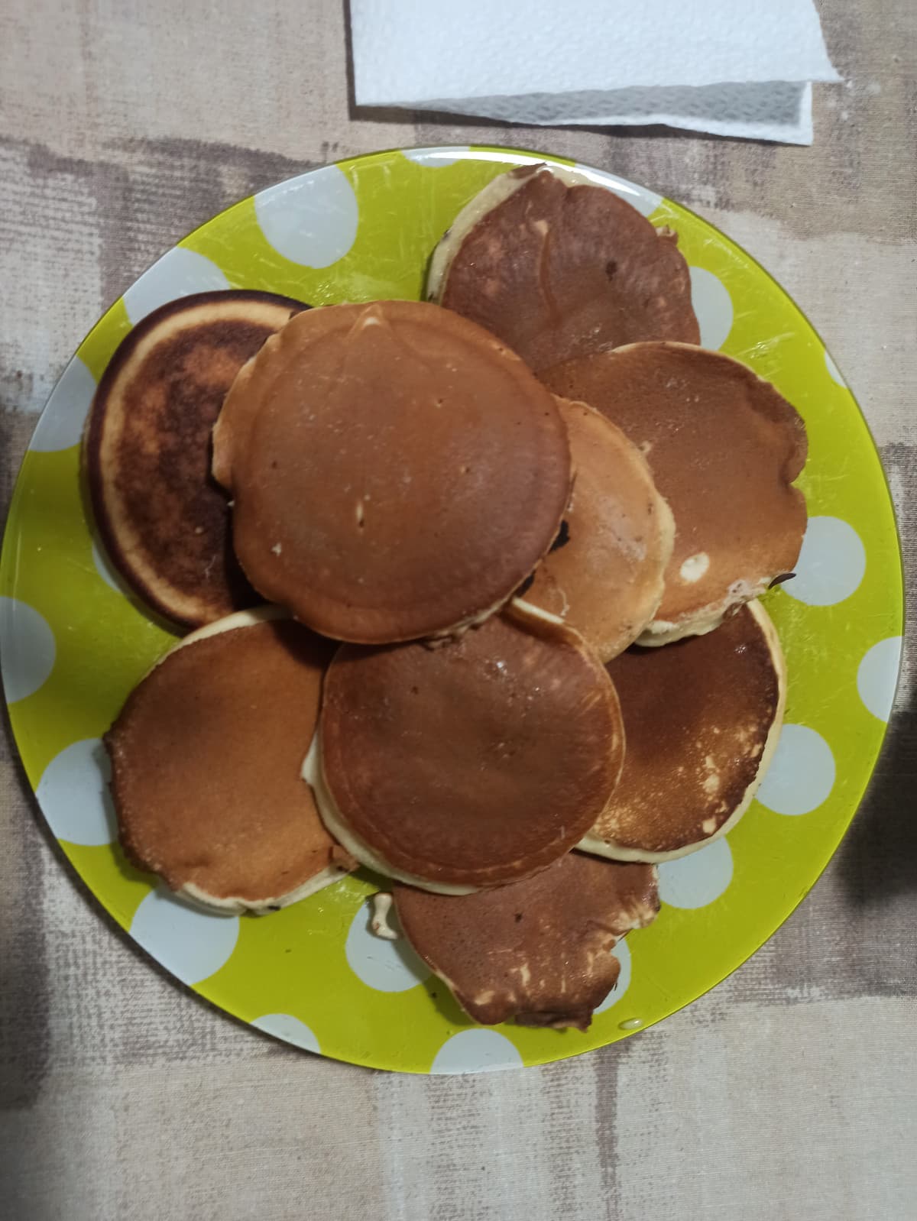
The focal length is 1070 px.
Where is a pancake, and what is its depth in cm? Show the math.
Location: (391, 471)
Endpoints: (225, 409), (555, 534)
Span in the image = sqrt((555 - 225)^2 + (534 - 409)^2) = 353 px
True span ≈ 10.3 cm
Depth = focal length * true span / span in the image = 1070 * 10.3 / 353 = 31.2 cm
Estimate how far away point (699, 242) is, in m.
0.374
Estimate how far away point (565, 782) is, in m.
0.332
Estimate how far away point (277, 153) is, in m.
0.388
